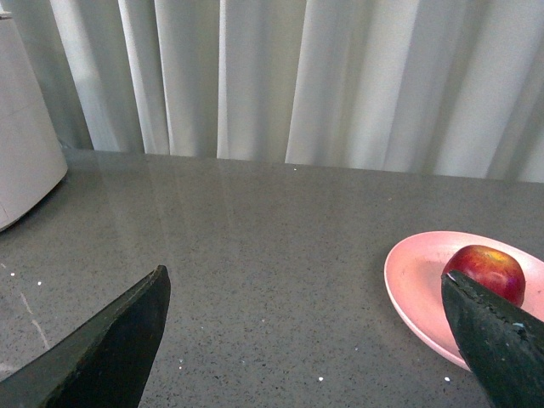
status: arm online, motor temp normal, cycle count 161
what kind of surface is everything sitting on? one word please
table
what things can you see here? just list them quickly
red fruit, pink dish, pale curtain, white rounded object, dark gripper fingers
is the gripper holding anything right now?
no, its fingers are open and there's nothing between them.
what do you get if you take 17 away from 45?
28
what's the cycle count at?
161 cycles
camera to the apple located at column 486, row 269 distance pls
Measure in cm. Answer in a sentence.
The depth of the apple located at column 486, row 269 is 35.9 centimeters.
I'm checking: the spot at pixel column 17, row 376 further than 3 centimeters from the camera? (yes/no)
yes
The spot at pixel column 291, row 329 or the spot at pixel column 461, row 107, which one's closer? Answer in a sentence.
In the comparison between the spot at pixel column 461, row 107 and the spot at pixel column 291, row 329, the closer to the camera is the spot at pixel column 291, row 329.
